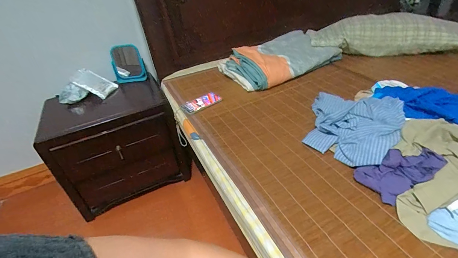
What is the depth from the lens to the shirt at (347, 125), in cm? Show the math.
Opposite edges: (303, 138), (400, 138)
Actual size across the view ≈ 29.0 cm
Size in the image = 400 - 303 = 97 px
Focal length ≈ 250 px
Depth = focal length × actual size / size in the image = 250 × 29.0 / 97 = 74.7 cm
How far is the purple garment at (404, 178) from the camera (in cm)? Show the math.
Opposite edges: (353, 176), (446, 161)
Actual size across the view ≈ 22.8 cm
Size in the image = √((446 - 353)² + (176 - 161)²) = 94 px
Depth = focal length × actual size / size in the image = 250 × 22.8 / 94 = 60.6 cm
